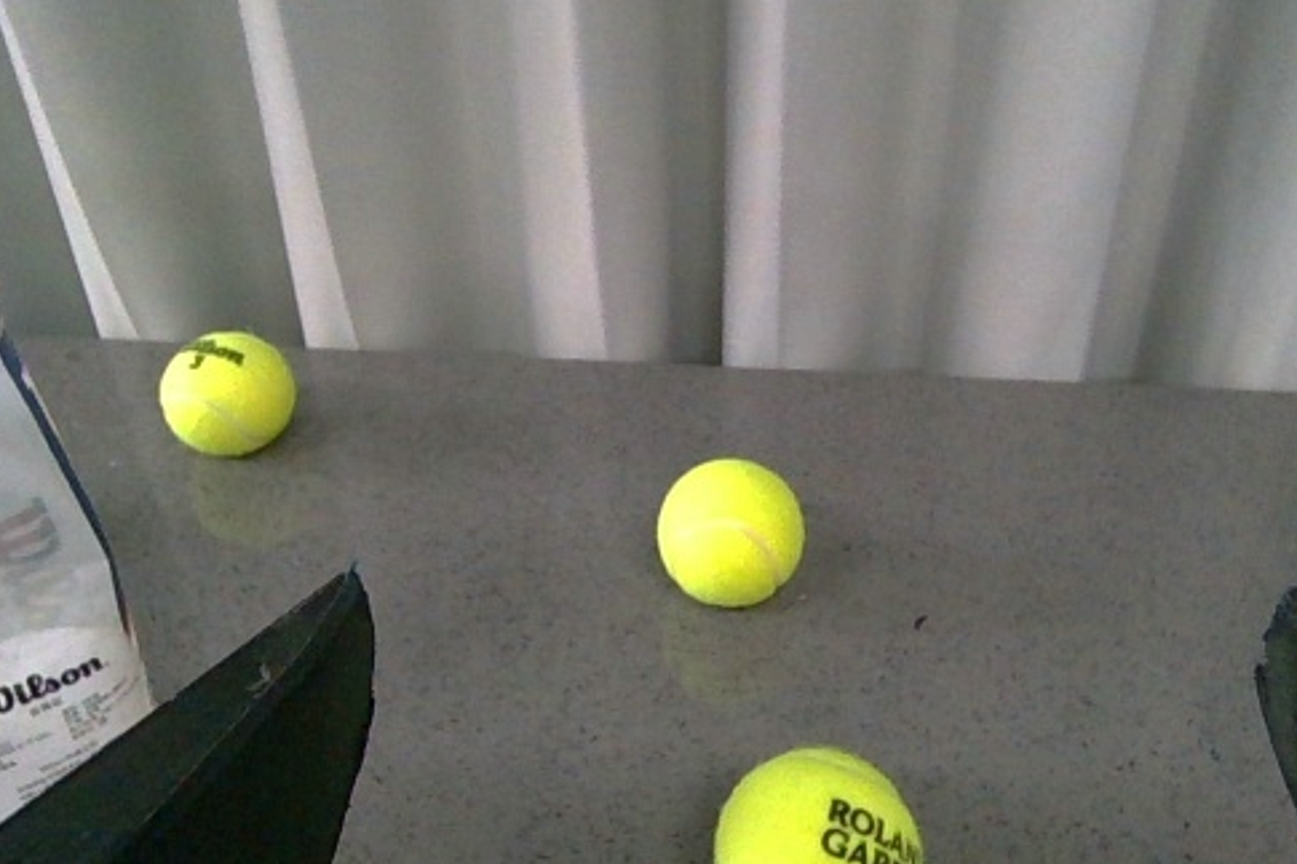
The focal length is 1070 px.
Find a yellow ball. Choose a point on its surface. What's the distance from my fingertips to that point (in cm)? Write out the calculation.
Where the fingertips would meet: pixel (796, 610), depth ≈ 10.0 cm
Yellow ball: pixel (731, 530), depth ≈ 46.6 cm
Forward = object depth − fingertip depth = 46.6 − 10.0 = 36.6 cm
Right of the fingertips ≈ 0.0 cm
Down from the fingertips ≈ 4.7 cm
Total distance = √(forward² + right² + down²) = √(36.6² + 0.0² + 4.7²) = 36.9 cm
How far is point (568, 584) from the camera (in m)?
0.51
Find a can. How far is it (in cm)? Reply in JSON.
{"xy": [1, 667], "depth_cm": 26.7}
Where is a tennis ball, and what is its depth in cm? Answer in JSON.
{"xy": [814, 854], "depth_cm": 32.2}
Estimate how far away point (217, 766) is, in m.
0.07
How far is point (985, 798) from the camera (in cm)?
40.8
